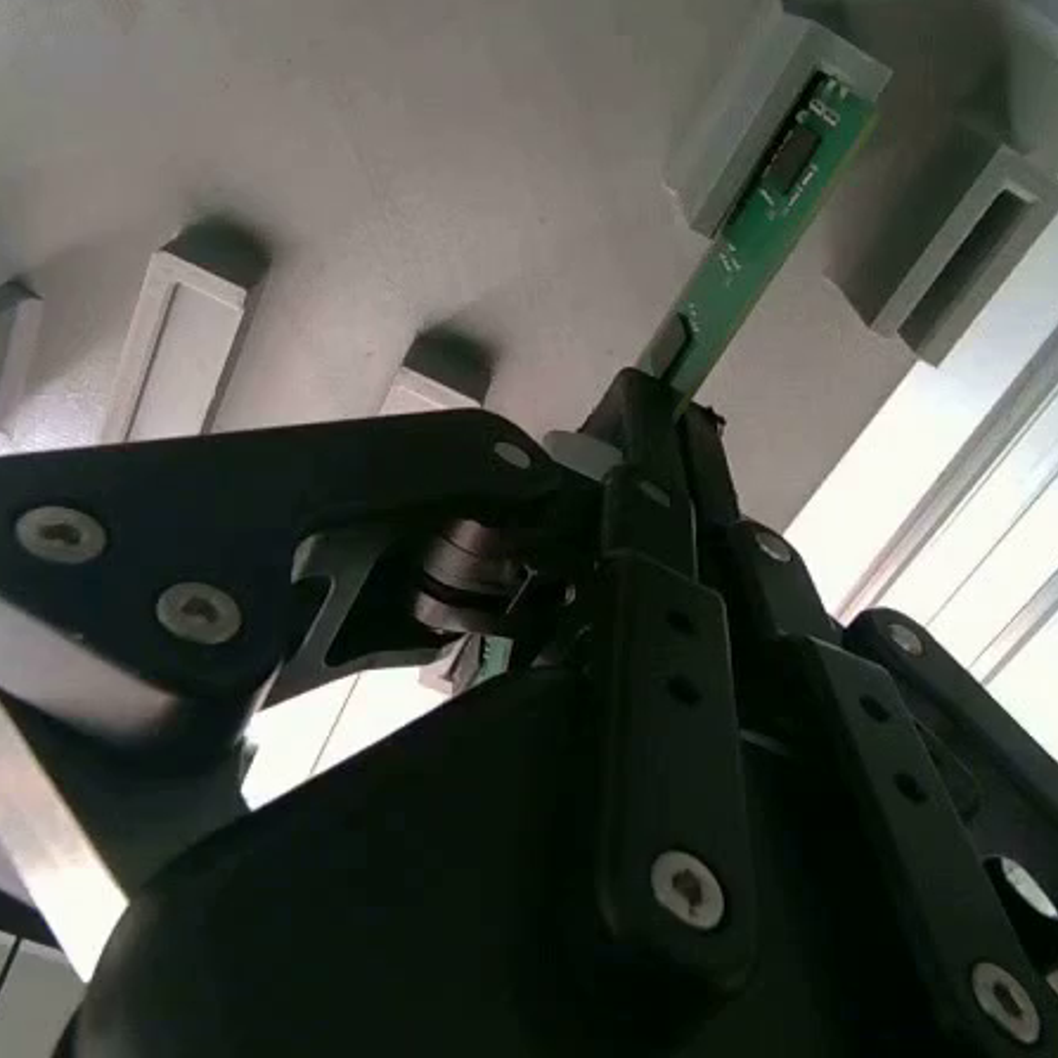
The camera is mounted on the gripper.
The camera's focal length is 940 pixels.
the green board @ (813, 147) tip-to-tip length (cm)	5.5
